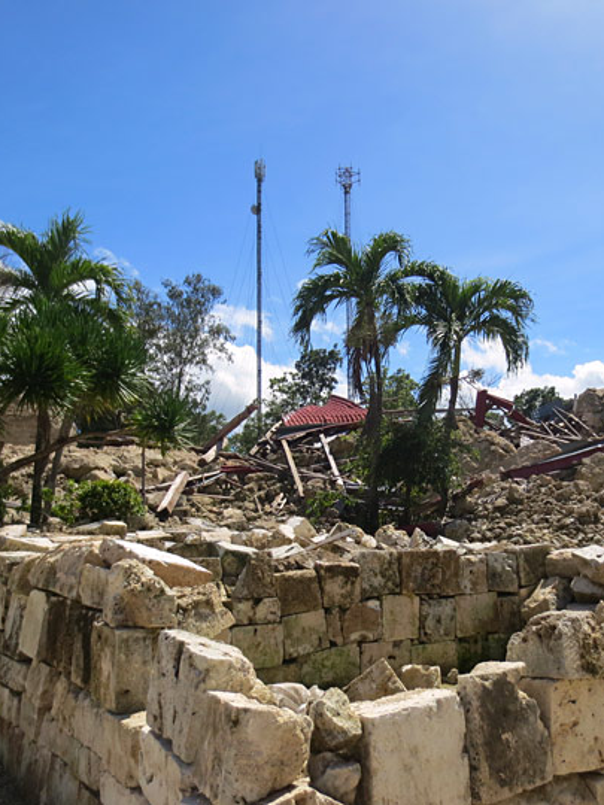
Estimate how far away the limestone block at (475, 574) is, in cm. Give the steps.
Edge pixels: (473, 554), (473, 594)
True size ≈ 39.3 cm
Size in pixels = 594 - 554 = 40 px
Focal length ≈ 740 px
Depth = focal length × true size / size in pixels = 740 × 39.3 / 40 = 727.0 cm
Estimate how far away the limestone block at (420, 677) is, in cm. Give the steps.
Edge pixels: (399, 676), (442, 677)
True size ≈ 27.6 cm
Size in pixels = √((442 - 399)² + (677 - 676)²) = 43 px
Depth = focal length × true size / size in pixels = 740 × 27.6 / 43 = 475.0 cm
